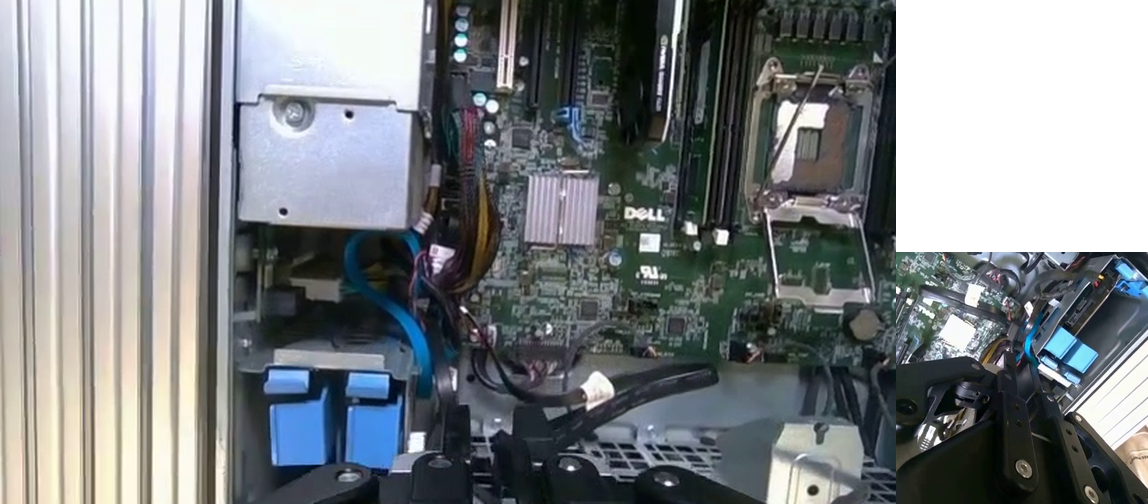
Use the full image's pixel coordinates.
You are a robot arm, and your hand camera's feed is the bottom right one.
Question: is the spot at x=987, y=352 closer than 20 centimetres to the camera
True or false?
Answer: false

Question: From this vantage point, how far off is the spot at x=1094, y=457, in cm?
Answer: Estimated at 10.1 centimetres.

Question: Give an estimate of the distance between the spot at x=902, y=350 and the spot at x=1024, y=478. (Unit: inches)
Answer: Just about 13.3 inches.

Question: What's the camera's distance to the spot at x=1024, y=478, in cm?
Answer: Its depth is about 6.2 centimetres.

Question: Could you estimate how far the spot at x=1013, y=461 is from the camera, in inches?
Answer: Estimated at 2.5 inches.

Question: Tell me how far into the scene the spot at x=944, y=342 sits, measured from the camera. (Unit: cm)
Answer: 32.9 centimetres from the camera.

